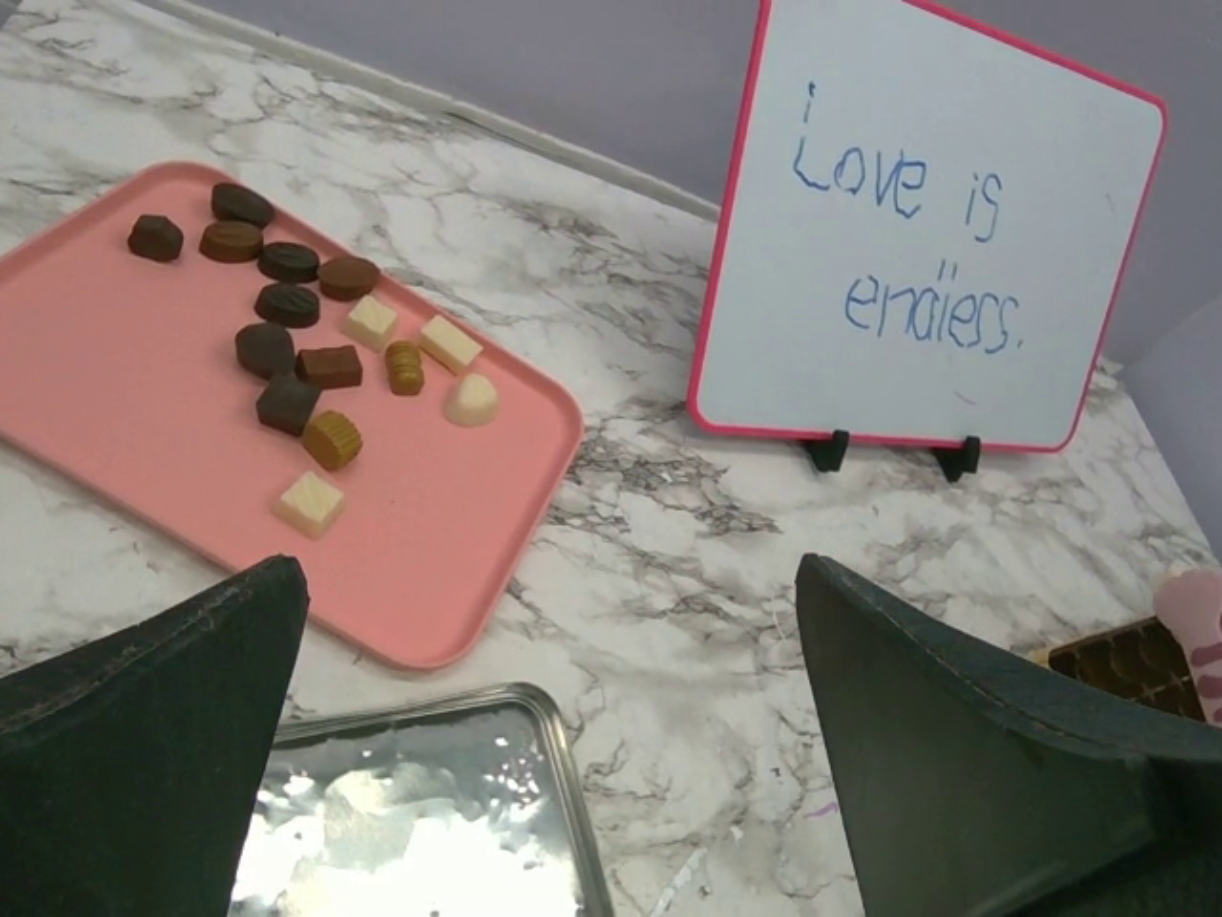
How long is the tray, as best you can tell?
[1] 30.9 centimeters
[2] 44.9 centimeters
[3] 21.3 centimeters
1
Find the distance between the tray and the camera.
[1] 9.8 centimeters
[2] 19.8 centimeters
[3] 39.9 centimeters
3
